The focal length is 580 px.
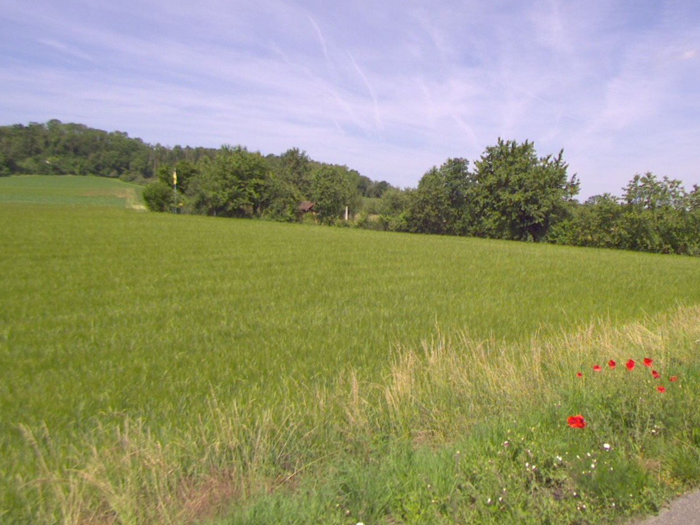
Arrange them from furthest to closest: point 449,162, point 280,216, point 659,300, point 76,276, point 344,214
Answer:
point 344,214, point 280,216, point 449,162, point 76,276, point 659,300

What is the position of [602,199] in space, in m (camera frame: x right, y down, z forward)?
(21.54, -5.18, 47.23)

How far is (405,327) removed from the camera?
12.1 metres

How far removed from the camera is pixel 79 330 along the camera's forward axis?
1172 cm

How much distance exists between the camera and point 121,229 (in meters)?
35.9

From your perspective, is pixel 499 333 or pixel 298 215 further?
pixel 298 215

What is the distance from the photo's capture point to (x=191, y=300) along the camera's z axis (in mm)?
14770

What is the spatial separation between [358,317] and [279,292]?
361 cm

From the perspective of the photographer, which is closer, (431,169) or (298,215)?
(431,169)

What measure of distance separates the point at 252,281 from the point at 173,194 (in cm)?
5777

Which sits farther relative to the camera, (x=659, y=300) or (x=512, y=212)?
(x=512, y=212)

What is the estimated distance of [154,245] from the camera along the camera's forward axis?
26.9 meters

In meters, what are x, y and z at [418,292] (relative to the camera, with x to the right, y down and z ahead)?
(2.01, 0.86, 16.68)

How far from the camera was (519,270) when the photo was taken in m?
22.7

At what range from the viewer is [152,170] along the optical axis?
78.2 metres

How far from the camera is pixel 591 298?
16313 mm

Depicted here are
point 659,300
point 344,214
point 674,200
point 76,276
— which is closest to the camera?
point 659,300

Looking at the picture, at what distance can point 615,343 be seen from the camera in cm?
1165

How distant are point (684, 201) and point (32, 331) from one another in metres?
46.0

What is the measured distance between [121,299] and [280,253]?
38.1 feet

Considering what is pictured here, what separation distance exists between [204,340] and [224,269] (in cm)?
989

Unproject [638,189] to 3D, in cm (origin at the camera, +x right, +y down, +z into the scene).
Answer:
(2478, -601, 4711)

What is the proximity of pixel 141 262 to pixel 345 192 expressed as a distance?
37.7 m
